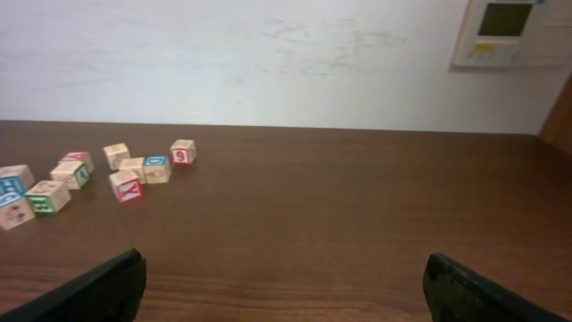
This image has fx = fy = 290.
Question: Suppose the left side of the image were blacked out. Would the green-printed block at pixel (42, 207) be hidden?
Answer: yes

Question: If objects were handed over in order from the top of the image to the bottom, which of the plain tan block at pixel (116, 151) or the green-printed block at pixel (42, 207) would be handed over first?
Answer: the plain tan block

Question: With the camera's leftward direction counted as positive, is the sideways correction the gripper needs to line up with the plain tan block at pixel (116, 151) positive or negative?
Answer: positive

